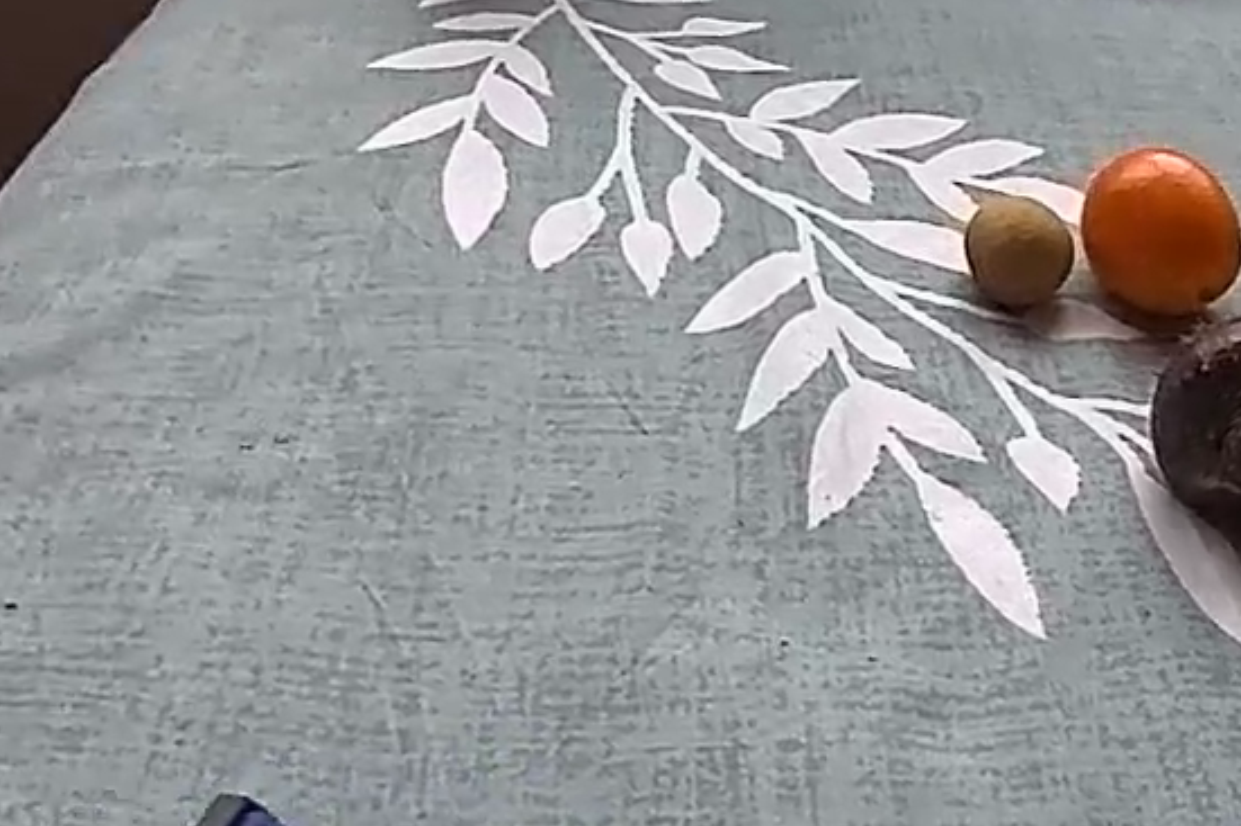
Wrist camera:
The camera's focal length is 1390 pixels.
To pick up the smaller orange near <1158, 230>, how wide is it across? 1.5 inches.
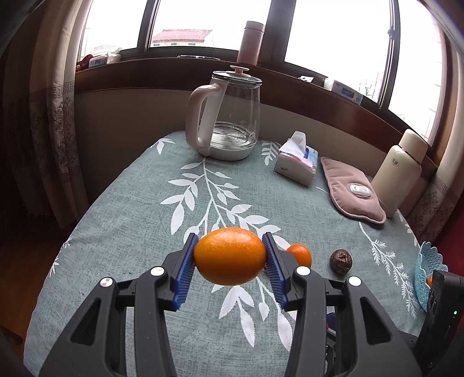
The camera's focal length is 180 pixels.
To pick up the small orange near <229, 255>, how wide is it across? 1.6 inches.
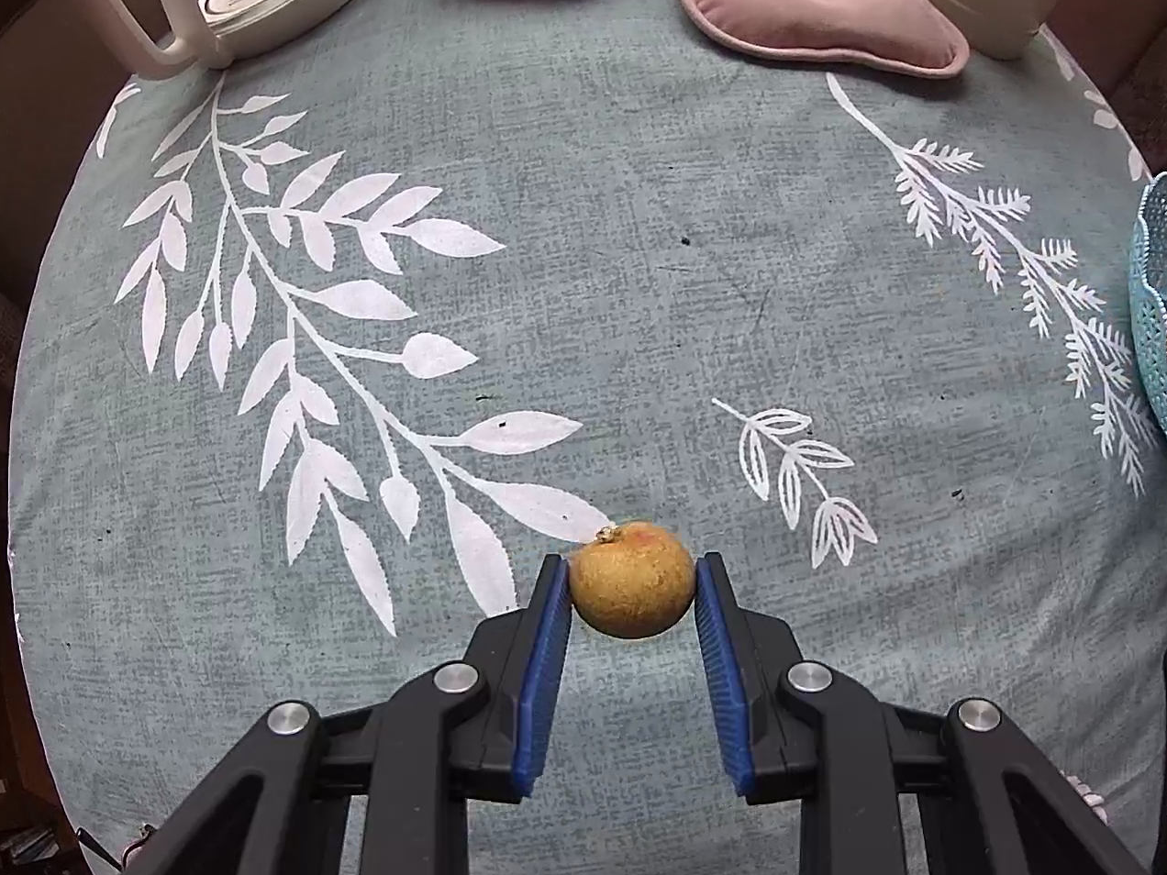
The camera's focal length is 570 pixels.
To pick up the small yellow-brown fruit near <629, 576>, how wide is it across? 1.0 inches.
